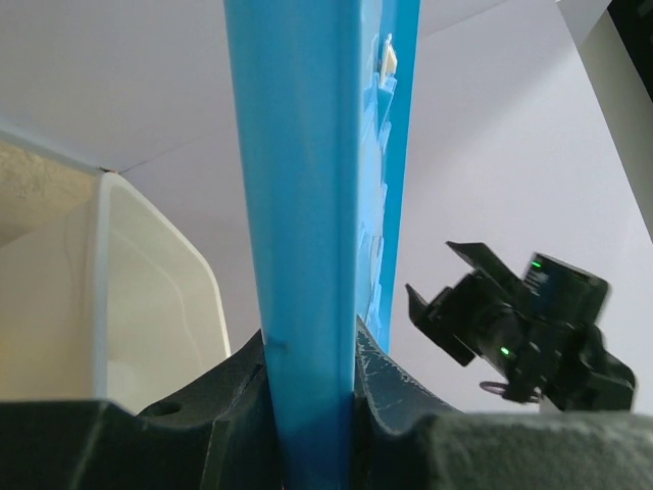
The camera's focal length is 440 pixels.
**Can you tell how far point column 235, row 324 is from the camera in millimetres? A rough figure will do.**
853

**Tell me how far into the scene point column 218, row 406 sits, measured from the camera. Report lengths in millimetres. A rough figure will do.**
74

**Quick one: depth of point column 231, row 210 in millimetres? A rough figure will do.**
871

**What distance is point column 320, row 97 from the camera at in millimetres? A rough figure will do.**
61

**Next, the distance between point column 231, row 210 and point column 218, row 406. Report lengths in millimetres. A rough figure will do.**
820

